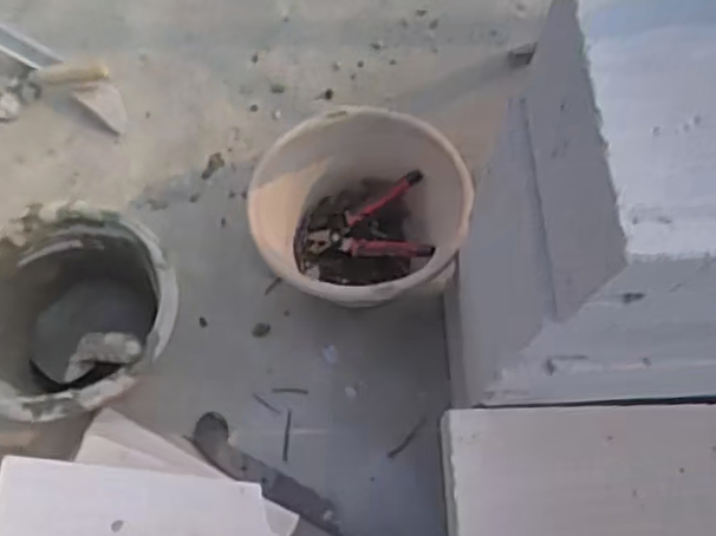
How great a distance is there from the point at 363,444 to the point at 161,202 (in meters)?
0.503

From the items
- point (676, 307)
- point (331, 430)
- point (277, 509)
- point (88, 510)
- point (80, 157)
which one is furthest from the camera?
point (80, 157)

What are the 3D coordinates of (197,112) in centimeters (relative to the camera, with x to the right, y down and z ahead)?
(-27.1, -26.3, 136.1)

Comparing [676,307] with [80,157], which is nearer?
[676,307]

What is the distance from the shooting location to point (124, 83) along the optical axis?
1378 mm

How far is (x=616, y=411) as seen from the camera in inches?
38.45

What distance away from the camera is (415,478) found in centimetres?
117.5

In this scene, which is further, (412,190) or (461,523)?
(412,190)

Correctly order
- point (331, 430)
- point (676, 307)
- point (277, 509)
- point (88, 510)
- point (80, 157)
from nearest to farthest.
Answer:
point (676, 307), point (88, 510), point (277, 509), point (331, 430), point (80, 157)

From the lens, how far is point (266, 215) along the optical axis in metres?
1.109

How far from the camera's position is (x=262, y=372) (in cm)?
122.4

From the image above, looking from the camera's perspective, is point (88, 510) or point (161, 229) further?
point (161, 229)

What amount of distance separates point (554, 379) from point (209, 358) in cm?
60.2

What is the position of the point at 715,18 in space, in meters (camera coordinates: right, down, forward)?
(0.213, -0.150, 0.505)

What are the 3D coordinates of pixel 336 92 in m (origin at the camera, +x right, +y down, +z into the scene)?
(-0.038, -0.300, 1.393)

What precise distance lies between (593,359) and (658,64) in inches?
12.33

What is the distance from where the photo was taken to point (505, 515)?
93.1cm

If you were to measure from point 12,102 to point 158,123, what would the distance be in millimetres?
259

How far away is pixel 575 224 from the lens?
0.545 metres

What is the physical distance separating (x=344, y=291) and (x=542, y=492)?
1.117 feet

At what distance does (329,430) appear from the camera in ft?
3.956

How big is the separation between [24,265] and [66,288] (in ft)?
0.313

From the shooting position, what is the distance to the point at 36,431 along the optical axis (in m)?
1.182
